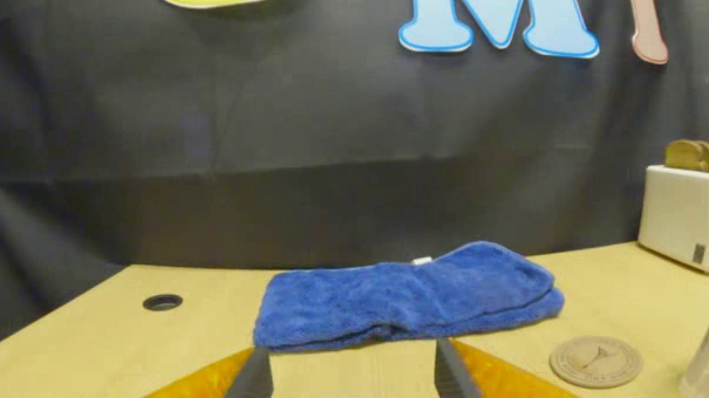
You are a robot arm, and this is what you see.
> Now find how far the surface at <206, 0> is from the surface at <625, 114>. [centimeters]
77.5 cm
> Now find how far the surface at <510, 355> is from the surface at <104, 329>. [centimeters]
44.0 cm
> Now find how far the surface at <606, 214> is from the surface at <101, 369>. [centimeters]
79.5 cm
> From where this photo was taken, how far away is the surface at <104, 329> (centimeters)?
34.6 cm
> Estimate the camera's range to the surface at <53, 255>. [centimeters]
52.4 cm
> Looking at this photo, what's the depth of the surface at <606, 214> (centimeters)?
58.5 cm
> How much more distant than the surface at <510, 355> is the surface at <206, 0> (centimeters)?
18.2 cm
